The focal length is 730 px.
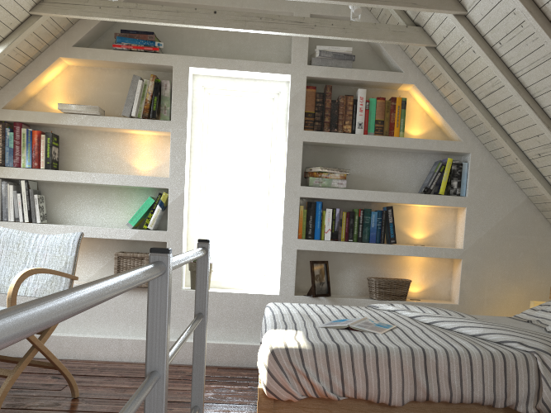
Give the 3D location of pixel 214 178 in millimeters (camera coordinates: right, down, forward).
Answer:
(-395, -178, 4852)

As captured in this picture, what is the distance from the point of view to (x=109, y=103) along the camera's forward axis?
470 cm

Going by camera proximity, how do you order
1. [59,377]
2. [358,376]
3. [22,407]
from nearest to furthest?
[358,376] < [22,407] < [59,377]

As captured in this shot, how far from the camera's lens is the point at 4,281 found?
11.8 ft

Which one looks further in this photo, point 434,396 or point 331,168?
point 331,168

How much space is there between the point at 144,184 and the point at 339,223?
1207mm

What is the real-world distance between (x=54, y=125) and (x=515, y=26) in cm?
277

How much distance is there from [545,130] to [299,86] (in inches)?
62.3

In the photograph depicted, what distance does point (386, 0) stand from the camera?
3383 mm

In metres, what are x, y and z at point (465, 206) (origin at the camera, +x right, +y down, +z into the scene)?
(1.18, 0.00, 4.50)

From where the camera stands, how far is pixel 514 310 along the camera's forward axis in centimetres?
448

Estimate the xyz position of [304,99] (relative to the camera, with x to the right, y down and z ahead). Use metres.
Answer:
(0.18, -0.63, 4.51)

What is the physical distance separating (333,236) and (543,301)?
1.32 meters

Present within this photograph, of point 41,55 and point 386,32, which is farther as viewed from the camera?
point 41,55

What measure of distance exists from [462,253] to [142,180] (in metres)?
2.01

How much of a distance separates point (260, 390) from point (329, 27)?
2.12 m

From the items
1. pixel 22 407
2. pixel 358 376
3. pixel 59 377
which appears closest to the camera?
pixel 358 376

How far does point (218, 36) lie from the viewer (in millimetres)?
4717

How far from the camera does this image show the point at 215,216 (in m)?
4.85

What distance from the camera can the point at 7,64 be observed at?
4283mm

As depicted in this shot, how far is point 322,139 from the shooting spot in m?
4.50

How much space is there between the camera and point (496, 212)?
14.8ft

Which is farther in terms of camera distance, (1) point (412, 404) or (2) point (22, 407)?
(2) point (22, 407)
